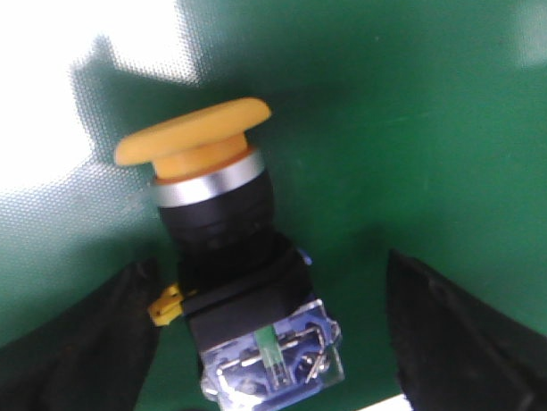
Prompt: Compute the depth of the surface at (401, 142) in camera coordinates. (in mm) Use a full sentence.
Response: Seen from the camera, the surface at (401, 142) lies at a depth of 119 mm.

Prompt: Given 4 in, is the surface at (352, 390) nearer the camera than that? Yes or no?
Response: No.

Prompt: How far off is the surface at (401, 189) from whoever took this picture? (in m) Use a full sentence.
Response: The estimated depth of the surface at (401, 189) from the camera is 0.123 m.

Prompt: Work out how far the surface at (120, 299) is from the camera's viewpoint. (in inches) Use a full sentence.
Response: In camera coordinates, the surface at (120, 299) has a depth of 3.6 in.

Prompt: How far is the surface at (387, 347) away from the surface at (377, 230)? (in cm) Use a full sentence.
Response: The vector from the surface at (387, 347) to the surface at (377, 230) has a length of 4.2 cm.

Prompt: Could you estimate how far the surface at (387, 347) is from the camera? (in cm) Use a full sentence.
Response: Along the camera's viewing axis, the surface at (387, 347) is 14.3 cm out.

